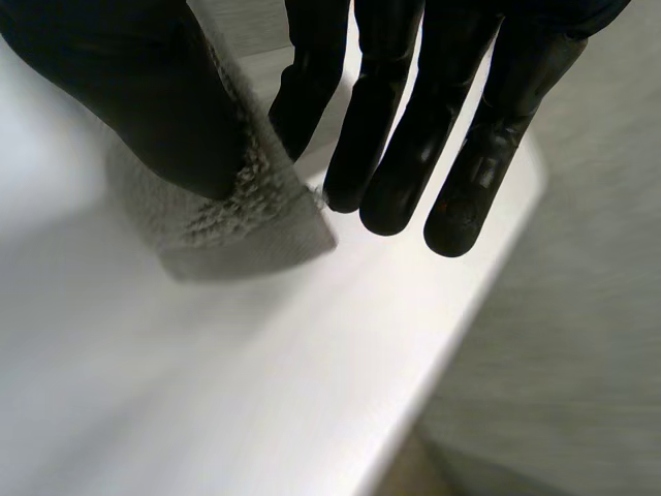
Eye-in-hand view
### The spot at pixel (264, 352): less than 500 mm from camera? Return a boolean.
True

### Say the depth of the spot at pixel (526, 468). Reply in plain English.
Measured from the camera, the spot at pixel (526, 468) is 1101 mm away.

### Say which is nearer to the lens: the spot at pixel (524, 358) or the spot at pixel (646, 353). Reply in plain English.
The nearer to the camera, of the spot at pixel (524, 358) and the spot at pixel (646, 353), is the spot at pixel (646, 353).

